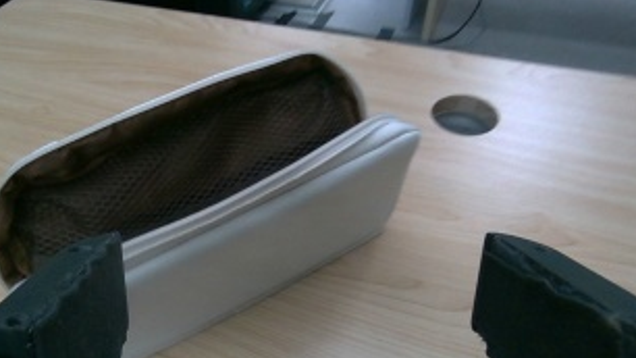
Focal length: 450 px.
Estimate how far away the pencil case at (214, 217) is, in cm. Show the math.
Actual size ≈ 12.3 cm
Edge pixels: (156, 100), (256, 301)
Apparent size = √((256 − 156)² + (301 − 100)²) = 225 px
Depth = focal length × actual size / apparent size = 450 × 12.3 / 225 = 24.6 cm
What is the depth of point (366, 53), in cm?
41.6
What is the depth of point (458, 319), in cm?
25.2
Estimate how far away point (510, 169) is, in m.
0.314
